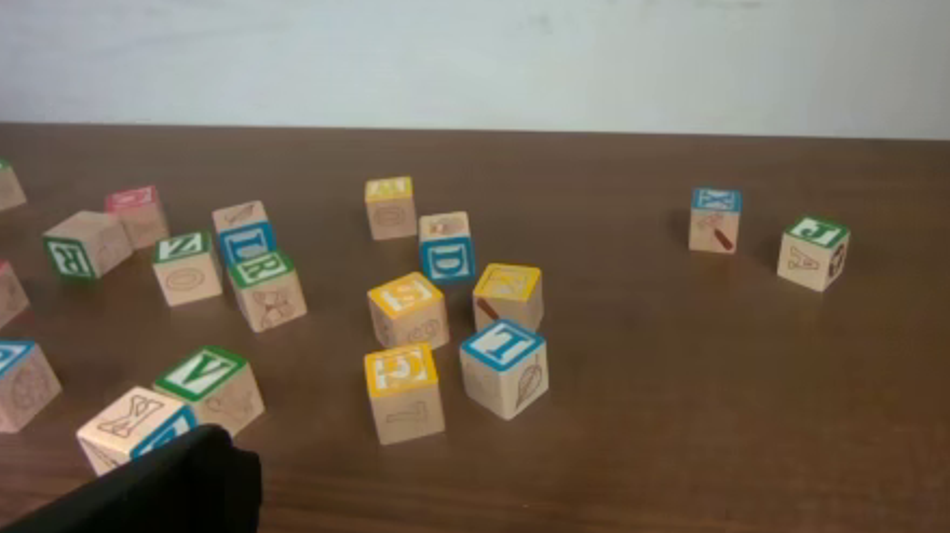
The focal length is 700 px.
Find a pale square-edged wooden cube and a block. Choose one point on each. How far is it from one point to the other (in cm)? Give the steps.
Pale square-edged wooden cube: at (402, 376), depth ≈ 31.5 cm
Block: at (504, 357), depth ≈ 32.5 cm
Gap in the image plane ≈ 4.5 cm
Depth gap = 32.5 − 31.5 = 1.0 cm
Total distance = √(gap in the image plane² + depth gap²) = √(4.5² + 1.0²) = 4.6 cm
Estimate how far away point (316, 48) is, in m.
0.61
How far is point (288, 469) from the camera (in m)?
0.31
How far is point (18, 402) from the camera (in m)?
0.33
